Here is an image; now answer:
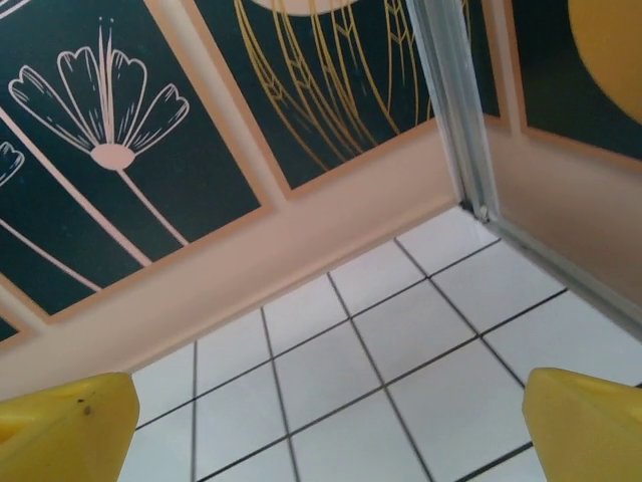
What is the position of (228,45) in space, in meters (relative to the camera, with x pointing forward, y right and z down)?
(0.418, -0.098, -0.212)

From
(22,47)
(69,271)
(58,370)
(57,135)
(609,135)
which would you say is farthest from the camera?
(58,370)

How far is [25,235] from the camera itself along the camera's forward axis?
0.45 meters

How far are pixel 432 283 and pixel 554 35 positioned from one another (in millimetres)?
258

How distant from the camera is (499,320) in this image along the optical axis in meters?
0.37

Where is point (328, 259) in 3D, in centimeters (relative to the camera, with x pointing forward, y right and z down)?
(55.7, 1.1, 2.0)

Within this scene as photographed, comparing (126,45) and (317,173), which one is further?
(317,173)

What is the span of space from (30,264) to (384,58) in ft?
1.60

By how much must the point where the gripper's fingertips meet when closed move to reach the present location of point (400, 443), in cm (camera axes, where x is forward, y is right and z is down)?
(22.7, 6.3, 12.6)

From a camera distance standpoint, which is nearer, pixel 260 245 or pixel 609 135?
pixel 609 135

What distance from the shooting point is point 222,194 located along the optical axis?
0.49 metres

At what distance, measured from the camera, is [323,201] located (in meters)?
0.53

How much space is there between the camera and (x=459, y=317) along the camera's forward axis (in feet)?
1.29

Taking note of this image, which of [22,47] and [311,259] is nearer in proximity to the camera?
[22,47]

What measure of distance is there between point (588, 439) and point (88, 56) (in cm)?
48.0

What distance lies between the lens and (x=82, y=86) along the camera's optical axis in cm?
40.1

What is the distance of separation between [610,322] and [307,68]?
38.9cm

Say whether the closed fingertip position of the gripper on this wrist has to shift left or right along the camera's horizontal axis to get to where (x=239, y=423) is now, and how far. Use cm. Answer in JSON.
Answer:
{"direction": "left", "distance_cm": 8.4}

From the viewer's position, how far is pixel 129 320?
533 millimetres

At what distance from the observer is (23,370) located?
0.53 metres

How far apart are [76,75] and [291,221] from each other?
283mm

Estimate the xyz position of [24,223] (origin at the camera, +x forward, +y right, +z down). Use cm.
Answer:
(44.6, -33.7, -2.5)

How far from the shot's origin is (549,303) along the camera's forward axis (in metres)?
0.36

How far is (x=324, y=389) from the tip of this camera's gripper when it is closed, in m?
0.32

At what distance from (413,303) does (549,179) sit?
0.633ft

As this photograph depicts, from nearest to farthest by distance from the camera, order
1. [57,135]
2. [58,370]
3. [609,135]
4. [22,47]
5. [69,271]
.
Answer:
[609,135]
[22,47]
[57,135]
[69,271]
[58,370]

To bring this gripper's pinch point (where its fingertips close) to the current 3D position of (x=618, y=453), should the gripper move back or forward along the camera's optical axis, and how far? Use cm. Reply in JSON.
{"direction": "back", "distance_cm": 2.9}
